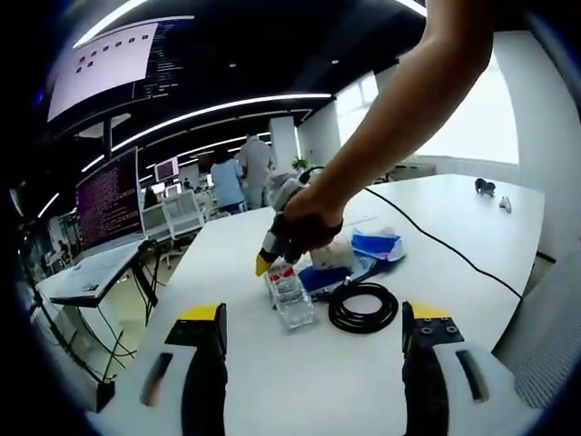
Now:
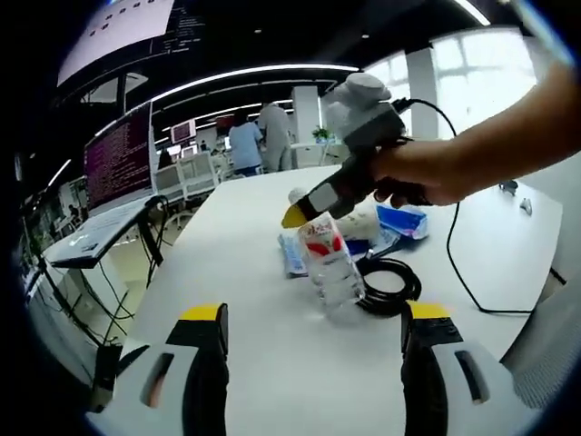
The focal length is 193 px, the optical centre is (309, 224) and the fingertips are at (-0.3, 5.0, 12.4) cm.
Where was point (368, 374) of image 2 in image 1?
[358, 383]
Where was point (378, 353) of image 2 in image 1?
[368, 363]
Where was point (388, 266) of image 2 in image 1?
[366, 290]
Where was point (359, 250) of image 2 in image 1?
[337, 278]
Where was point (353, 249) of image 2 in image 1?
[331, 278]
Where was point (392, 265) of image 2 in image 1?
[370, 288]
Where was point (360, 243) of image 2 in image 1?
[337, 272]
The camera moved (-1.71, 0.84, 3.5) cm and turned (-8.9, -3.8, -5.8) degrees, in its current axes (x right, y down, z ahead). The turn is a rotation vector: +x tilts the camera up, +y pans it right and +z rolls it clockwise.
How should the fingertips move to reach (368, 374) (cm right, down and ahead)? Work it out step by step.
Same point in image 1: (358, 383)
Lens distortion: too large to triangulate
Depth by eye ≈ 15.0 cm
Right of the camera ≈ 6.2 cm
Down from the camera ≈ 15.8 cm
Offset = (right, down, depth) - fingertips = (6.2, 15.8, 15.0) - (-0.3, 5.0, 12.4) = (6.5, 10.8, 2.6) cm
Is that point where the fingertips would close? no
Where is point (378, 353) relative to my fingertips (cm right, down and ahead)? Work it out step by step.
Same point in image 1: (368, 363)
Lens distortion: too large to triangulate
Depth by eye ≈ 17.2 cm
Right of the camera ≈ 7.8 cm
Down from the camera ≈ 14.6 cm
Offset = (right, down, depth) - fingertips = (7.8, 14.6, 17.2) - (-0.3, 5.0, 12.4) = (8.1, 9.6, 4.8) cm
Is that point where the fingertips would close? no
